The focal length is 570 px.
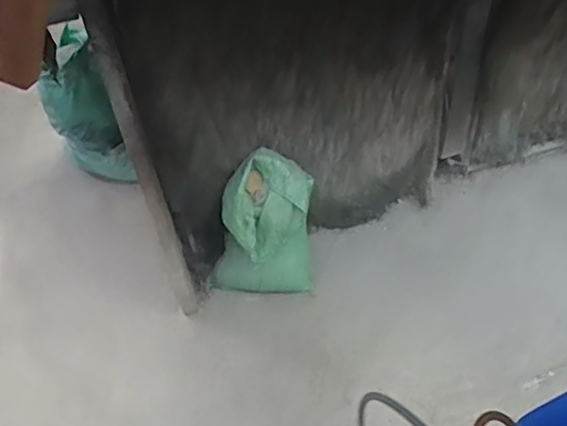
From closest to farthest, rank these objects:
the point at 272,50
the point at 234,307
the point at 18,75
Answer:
the point at 18,75 → the point at 272,50 → the point at 234,307

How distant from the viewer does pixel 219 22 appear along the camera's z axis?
1496 millimetres

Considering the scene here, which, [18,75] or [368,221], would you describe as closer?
[18,75]

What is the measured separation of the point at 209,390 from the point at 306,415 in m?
0.302

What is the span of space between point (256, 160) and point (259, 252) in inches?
10.92

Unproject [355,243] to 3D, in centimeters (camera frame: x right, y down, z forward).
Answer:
(26.6, 11.4, 209.2)

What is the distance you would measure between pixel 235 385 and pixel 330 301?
0.394 metres

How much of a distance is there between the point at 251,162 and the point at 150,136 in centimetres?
31.0

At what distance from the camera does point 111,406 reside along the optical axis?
164.7cm

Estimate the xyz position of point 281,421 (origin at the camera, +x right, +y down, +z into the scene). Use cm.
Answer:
(-0.5, 61.1, 164.5)

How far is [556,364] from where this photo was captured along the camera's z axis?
1.676 m

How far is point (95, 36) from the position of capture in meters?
1.143

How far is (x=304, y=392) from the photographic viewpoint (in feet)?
5.518

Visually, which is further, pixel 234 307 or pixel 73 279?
pixel 73 279

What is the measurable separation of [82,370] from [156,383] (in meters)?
0.247

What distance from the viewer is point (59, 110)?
6.953ft

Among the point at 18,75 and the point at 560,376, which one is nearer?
the point at 18,75

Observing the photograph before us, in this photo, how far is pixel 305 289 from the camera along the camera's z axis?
1834 mm

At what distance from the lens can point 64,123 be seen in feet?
7.074

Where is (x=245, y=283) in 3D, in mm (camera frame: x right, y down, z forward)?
(-131, 240, 1918)

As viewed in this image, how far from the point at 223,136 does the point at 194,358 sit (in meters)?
0.700

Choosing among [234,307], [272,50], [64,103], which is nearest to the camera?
[272,50]

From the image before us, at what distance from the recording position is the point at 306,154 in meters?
1.885
